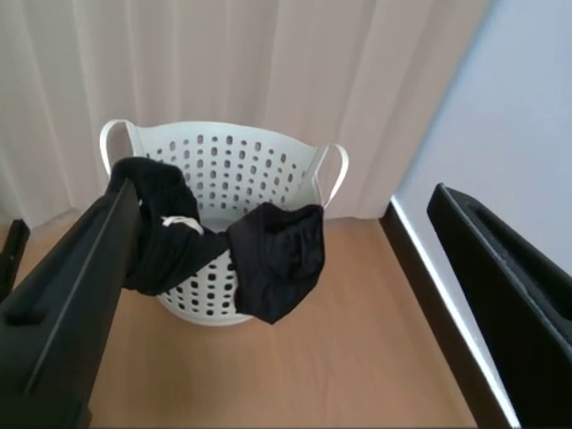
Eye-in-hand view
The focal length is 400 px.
1. Tell me the distance from the viewpoint to pixel (244, 342).
A: 0.430 m
B: 0.893 m
B
2. Depth estimate for pixel (10, 89), please.
A: 0.749 m
B: 0.493 m
C: 1.138 m
A
3. Is pixel (44, 139) nearer to the point the photo was taken from than pixel (115, 403)?
A: Yes
B: No
B
4. Which one is less deep in the scene, pixel (196, 260) or pixel (448, 300)?
A: pixel (448, 300)
B: pixel (196, 260)
B
5. what depth is pixel (98, 122) at
A: 1.453 m
B: 0.815 m
B
6. Based on this photo, what's the distance between pixel (10, 89) and pixel (115, 403)?
A: 0.328 m
B: 1.294 m
C: 0.652 m
C
